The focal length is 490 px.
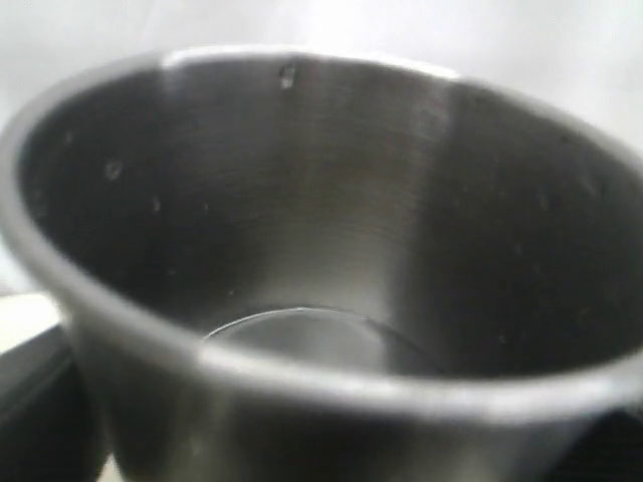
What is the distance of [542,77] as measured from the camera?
278 millimetres

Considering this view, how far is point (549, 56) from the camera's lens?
27.3cm

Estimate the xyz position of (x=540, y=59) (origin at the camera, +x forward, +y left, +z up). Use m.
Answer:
(0.271, -0.120, 0.087)

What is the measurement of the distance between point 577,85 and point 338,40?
0.504ft

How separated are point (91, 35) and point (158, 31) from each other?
2.5 centimetres

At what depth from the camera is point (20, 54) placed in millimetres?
189

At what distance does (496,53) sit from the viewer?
261 mm

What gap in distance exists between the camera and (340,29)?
225 mm

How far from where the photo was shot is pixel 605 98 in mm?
301

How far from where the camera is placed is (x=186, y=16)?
0.661 ft

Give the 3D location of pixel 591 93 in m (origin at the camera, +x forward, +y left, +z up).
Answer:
(0.296, -0.161, 0.074)

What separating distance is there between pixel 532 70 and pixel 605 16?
0.046m

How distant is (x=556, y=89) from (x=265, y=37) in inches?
6.82

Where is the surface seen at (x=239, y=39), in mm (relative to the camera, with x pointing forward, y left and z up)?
(213, 34, 77)

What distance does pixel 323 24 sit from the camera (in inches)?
8.72

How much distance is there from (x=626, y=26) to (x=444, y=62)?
11.3 cm

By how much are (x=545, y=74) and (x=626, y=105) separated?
7.3 centimetres

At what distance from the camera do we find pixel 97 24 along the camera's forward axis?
0.630 feet
